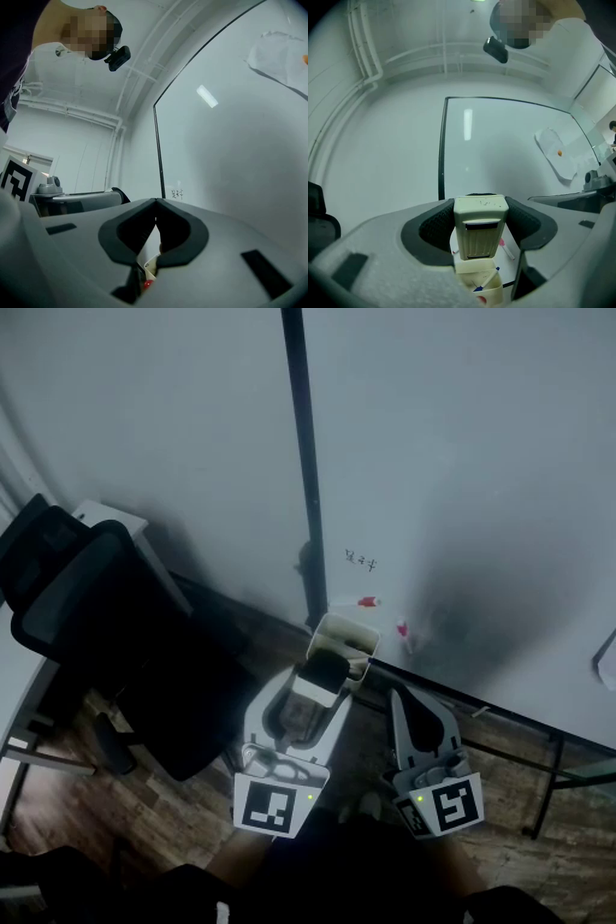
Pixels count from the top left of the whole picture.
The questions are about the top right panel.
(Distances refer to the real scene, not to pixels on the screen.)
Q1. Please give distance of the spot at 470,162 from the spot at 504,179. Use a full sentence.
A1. The straight-line distance between the spot at 470,162 and the spot at 504,179 is 0.128 metres.

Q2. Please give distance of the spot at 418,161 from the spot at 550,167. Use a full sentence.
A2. The straight-line distance between the spot at 418,161 and the spot at 550,167 is 0.537 metres.

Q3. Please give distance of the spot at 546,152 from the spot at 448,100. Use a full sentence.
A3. The straight-line distance between the spot at 546,152 and the spot at 448,100 is 0.572 metres.

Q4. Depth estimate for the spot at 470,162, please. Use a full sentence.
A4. The camera sees the spot at 470,162 at a depth of 0.310 metres.

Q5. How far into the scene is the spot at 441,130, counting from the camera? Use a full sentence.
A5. The range from the camera to the spot at 441,130 is 0.380 metres.

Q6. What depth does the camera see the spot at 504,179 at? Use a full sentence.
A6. By my estimate, the spot at 504,179 is 0.277 metres from the camera.

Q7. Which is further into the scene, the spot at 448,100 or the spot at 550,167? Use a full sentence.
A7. Between the spot at 448,100 and the spot at 550,167, the more distant from the lens is the spot at 448,100.

